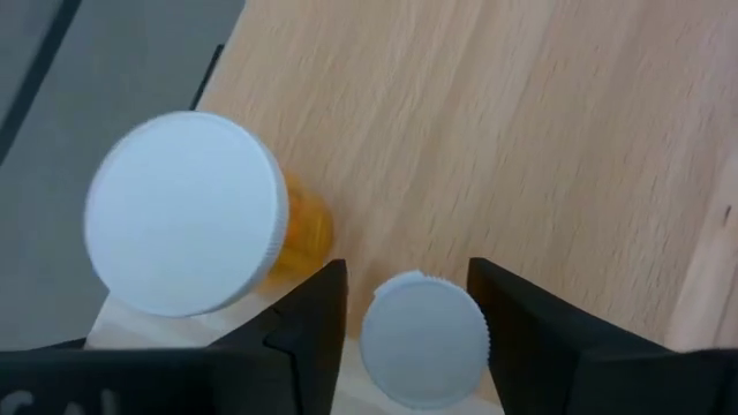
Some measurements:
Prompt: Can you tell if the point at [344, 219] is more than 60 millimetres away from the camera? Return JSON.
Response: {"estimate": true}

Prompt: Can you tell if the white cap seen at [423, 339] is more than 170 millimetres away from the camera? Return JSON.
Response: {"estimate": false}

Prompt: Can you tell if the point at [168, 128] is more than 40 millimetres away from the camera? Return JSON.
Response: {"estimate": true}

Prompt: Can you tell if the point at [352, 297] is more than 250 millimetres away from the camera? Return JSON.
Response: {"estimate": false}

